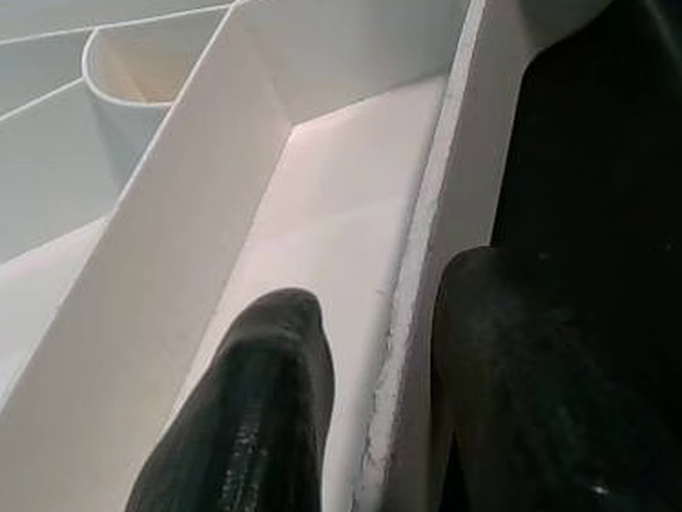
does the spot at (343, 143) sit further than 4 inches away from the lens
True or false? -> True.
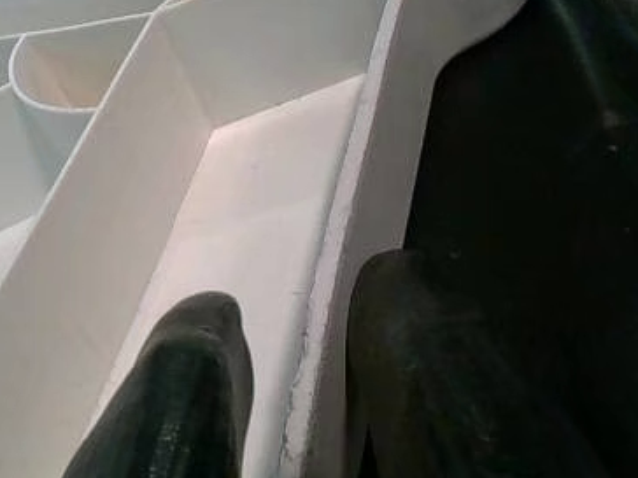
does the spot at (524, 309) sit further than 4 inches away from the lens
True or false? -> True.
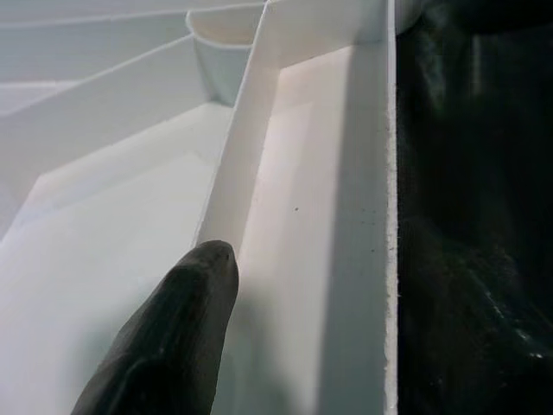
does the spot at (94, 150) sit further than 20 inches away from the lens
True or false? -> False.
